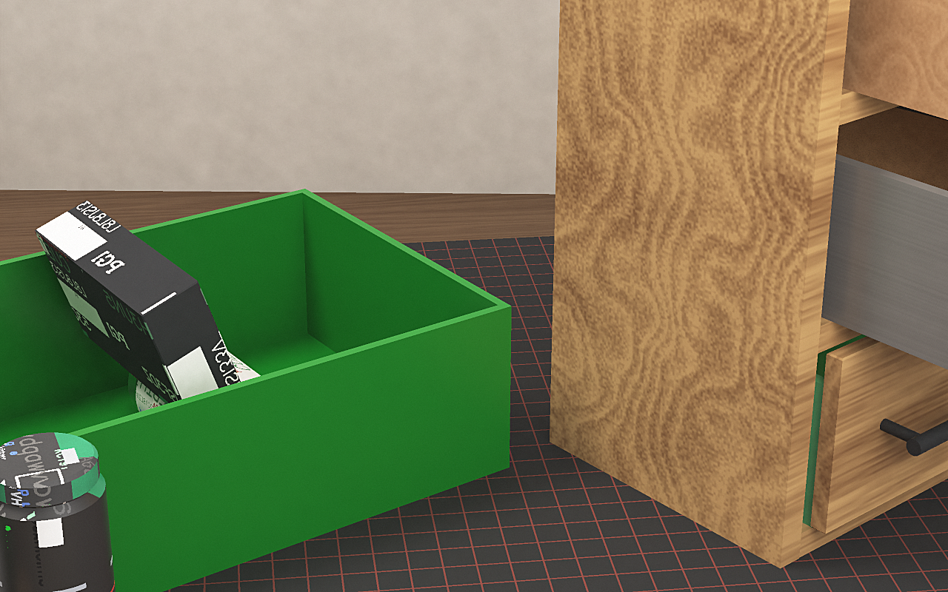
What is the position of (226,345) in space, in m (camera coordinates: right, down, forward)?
(-0.187, 0.037, 1.366)

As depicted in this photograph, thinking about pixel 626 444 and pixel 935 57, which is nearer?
pixel 935 57

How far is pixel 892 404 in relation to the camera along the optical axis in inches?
43.91

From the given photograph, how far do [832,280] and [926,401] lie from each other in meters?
0.137

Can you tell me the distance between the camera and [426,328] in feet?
3.755

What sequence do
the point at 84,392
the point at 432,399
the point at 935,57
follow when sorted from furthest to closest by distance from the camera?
the point at 84,392 → the point at 432,399 → the point at 935,57

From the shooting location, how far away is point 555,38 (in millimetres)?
3353

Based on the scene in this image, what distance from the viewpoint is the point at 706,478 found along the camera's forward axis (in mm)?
1142

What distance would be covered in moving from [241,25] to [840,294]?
2.436 m

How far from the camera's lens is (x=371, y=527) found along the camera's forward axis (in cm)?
115.4

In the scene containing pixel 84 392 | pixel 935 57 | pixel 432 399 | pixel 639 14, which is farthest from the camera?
pixel 84 392

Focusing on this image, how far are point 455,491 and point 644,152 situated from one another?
261 mm

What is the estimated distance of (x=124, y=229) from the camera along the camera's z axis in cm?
118.4

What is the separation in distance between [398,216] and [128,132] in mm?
544

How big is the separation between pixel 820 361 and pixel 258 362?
417 mm

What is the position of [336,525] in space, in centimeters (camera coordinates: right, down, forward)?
(-8.7, 14.6, 115.1)

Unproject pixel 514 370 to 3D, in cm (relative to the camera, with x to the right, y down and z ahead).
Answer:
(3.0, 5.6, 135.8)

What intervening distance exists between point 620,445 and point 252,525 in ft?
0.827

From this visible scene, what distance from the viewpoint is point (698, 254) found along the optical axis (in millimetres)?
1094

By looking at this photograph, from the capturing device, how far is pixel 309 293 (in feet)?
4.556

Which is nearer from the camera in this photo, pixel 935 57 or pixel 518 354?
pixel 935 57

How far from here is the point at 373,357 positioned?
1.121 m
